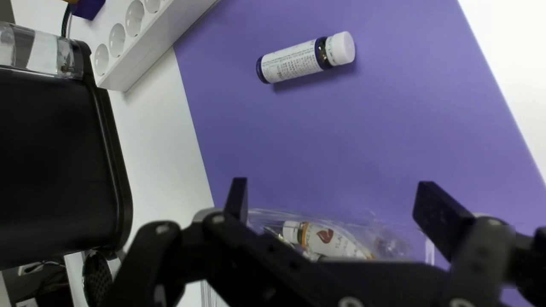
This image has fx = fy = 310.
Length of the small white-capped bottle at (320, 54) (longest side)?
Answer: 0.081 m
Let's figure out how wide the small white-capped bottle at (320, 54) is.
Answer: 0.024 m
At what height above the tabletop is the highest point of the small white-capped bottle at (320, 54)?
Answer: 0.023 m
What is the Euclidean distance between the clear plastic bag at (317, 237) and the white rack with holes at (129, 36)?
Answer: 0.300 m
